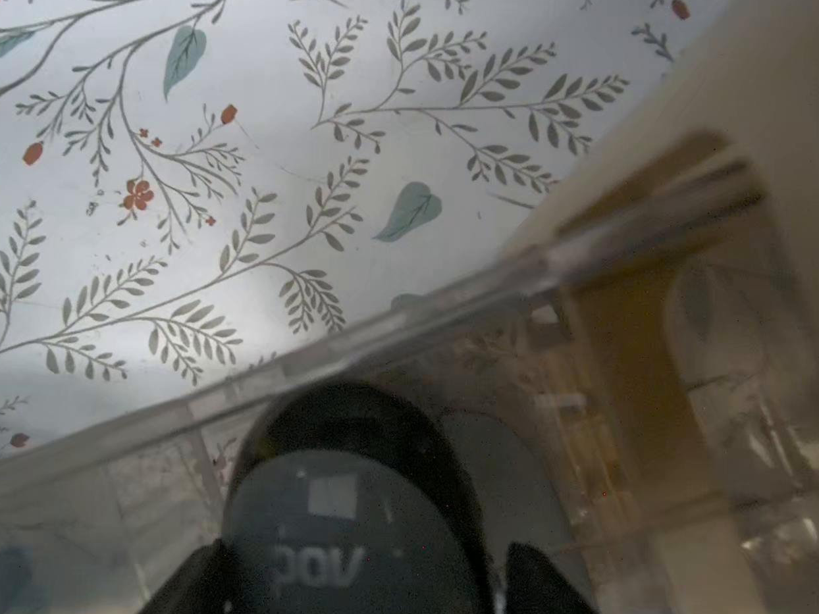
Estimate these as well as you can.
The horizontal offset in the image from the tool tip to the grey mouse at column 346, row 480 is 0.2 in left.
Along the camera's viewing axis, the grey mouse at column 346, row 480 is 3.3 in out.
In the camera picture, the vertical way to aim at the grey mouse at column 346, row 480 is up.
